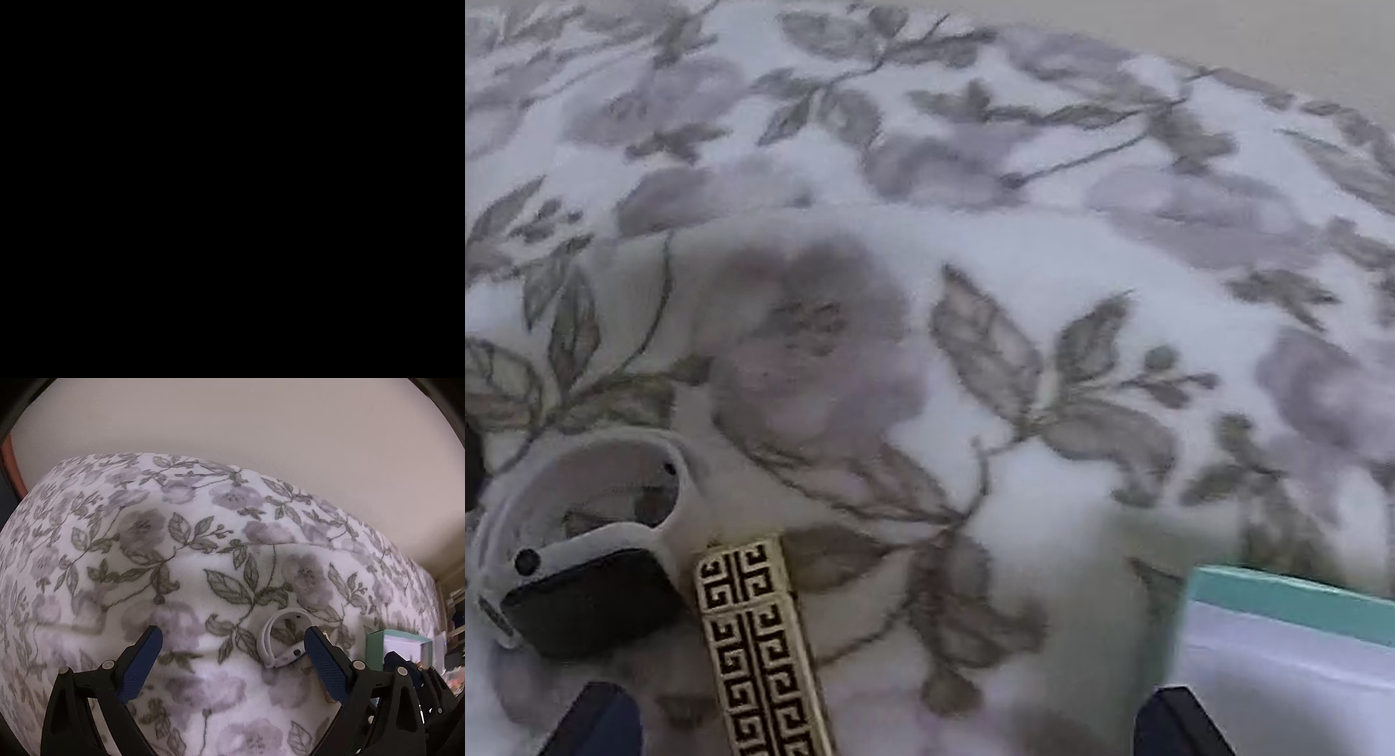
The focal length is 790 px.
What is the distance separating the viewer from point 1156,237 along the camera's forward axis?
0.23 meters

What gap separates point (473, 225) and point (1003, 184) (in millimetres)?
190

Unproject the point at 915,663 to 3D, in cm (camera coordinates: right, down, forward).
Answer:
(-0.3, 6.1, 16.2)

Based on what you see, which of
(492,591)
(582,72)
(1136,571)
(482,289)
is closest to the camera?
(492,591)

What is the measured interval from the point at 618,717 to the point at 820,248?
0.524ft

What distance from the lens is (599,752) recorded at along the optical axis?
0.09 meters

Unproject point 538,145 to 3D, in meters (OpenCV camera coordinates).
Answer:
(-0.153, -0.097, 0.281)

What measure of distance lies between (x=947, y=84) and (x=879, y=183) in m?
0.06

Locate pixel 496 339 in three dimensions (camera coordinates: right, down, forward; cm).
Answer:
(-13.3, -1.5, 21.9)

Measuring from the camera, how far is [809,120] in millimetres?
276

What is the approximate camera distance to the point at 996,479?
0.617 ft

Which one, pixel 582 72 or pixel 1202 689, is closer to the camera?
pixel 1202 689

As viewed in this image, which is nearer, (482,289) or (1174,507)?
(1174,507)

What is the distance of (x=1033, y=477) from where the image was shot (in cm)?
18.8

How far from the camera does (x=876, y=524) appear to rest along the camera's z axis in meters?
0.18

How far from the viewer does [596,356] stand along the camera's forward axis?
21.2 cm

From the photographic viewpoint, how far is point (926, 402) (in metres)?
0.20

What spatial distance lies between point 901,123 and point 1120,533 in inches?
6.50

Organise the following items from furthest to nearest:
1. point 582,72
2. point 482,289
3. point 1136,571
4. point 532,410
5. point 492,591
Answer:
point 582,72, point 482,289, point 532,410, point 1136,571, point 492,591

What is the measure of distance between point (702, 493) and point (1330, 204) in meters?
0.22

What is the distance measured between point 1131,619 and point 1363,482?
7.7 cm

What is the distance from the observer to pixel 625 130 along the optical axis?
0.28m

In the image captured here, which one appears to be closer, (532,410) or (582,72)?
(532,410)
